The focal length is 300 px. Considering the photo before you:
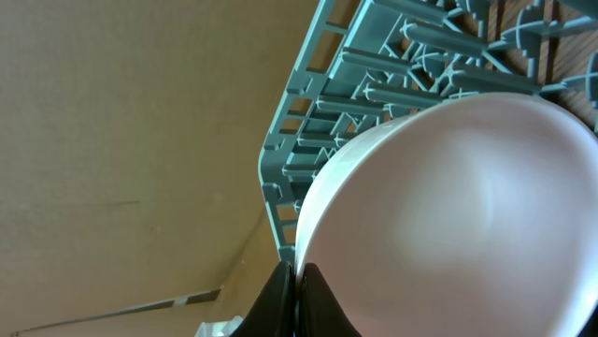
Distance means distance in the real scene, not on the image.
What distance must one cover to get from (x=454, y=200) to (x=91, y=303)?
0.955m

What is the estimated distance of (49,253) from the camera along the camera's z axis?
584 millimetres

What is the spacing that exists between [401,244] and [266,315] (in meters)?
0.102

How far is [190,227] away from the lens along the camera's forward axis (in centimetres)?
65.3

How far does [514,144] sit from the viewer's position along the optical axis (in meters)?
0.120

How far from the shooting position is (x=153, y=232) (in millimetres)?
630

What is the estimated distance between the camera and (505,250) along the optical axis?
138mm

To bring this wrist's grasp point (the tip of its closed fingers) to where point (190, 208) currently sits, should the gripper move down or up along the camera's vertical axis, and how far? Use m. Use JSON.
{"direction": "down", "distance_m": 0.046}

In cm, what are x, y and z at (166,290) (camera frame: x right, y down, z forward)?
(-37.5, 35.6, 87.0)

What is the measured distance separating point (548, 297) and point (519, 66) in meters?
0.161

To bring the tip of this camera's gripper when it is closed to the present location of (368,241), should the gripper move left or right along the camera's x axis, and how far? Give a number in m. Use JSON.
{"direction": "right", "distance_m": 0.033}

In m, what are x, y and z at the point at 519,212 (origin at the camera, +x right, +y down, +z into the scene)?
(0.099, 0.020, 0.134)

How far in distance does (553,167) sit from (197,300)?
122.8cm

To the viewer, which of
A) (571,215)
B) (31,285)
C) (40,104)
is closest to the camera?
(571,215)

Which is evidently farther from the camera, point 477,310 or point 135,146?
point 135,146

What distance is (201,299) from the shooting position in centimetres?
107.2

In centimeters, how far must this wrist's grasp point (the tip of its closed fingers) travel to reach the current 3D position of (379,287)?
6.5

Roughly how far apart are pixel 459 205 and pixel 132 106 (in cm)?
40.4

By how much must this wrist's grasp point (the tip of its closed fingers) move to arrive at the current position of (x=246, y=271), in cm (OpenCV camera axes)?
(-12.7, 22.9, 67.0)

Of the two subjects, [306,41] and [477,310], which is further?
[306,41]

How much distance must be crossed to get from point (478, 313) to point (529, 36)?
176 mm

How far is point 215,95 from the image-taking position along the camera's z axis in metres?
0.422

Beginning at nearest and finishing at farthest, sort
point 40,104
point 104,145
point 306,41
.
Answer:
point 306,41
point 40,104
point 104,145

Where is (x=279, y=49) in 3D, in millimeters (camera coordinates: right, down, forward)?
(-22, -154, 394)

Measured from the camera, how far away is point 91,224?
1.814 ft

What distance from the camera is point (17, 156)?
408 millimetres
